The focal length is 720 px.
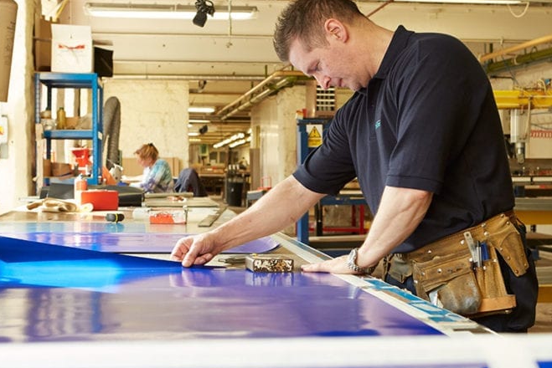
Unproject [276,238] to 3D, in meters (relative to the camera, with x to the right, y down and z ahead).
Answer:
(0.00, 0.21, 2.70)

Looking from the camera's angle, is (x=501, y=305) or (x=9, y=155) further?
(x=9, y=155)

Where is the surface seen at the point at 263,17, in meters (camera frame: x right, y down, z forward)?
(-0.16, -2.08, 8.94)

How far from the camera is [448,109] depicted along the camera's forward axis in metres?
1.67

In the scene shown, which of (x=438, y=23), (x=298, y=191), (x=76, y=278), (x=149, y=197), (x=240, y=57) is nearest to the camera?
(x=76, y=278)

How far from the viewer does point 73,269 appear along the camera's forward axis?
1.70 m

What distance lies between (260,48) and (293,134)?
10.5 ft

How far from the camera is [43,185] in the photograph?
247 inches

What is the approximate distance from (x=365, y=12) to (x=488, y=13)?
1.63m

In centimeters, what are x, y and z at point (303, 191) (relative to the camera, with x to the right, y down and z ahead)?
(9, 2, 228)

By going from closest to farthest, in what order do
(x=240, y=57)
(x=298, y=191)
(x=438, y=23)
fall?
(x=298, y=191), (x=438, y=23), (x=240, y=57)

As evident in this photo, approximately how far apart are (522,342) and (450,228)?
116cm

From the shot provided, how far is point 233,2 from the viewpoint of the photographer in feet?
26.1

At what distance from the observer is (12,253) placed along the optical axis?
1828mm

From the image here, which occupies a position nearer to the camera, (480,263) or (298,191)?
(480,263)

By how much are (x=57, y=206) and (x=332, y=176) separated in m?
1.88

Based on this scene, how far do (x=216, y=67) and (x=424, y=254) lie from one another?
479 inches

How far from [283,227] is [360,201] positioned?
4.07 metres

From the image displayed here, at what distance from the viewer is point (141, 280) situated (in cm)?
155

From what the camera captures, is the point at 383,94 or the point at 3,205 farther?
the point at 3,205

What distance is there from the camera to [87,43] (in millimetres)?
6001

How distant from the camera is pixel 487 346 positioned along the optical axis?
0.64 metres

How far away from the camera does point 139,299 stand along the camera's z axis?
1295 millimetres
